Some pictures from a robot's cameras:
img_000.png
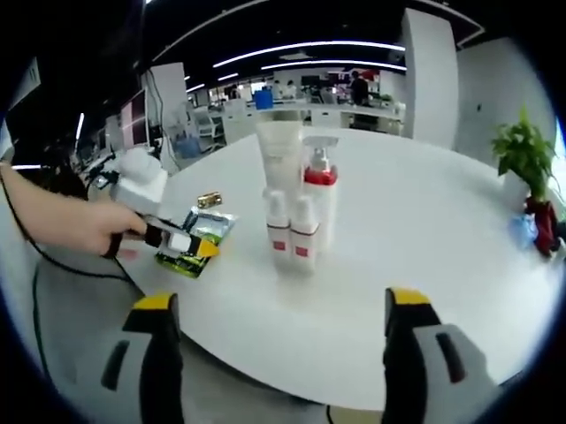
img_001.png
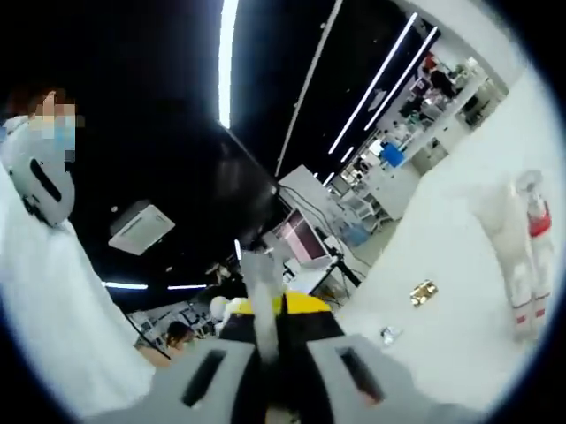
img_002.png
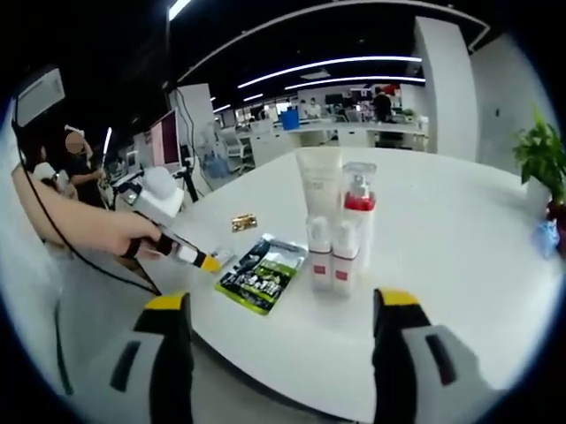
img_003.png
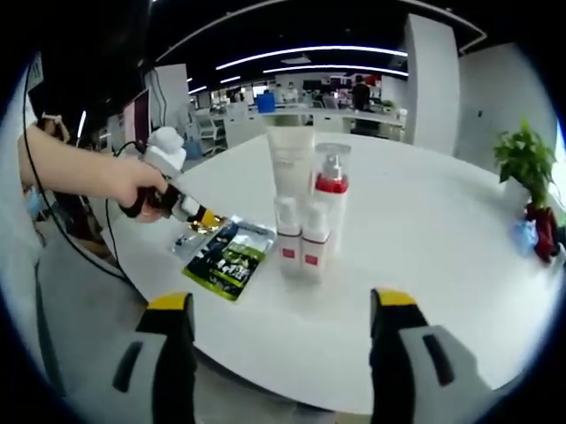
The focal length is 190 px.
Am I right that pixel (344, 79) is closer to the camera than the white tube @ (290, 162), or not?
No
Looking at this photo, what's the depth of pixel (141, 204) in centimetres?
~21.5 centimetres
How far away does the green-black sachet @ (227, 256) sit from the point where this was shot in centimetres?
~28.7 centimetres
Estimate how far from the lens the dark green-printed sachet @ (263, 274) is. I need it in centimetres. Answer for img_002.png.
~29.3 centimetres
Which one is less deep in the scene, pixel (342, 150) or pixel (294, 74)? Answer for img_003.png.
Pixel (342, 150)
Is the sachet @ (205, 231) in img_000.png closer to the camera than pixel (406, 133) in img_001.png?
Yes
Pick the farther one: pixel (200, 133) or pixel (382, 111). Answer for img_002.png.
Pixel (200, 133)
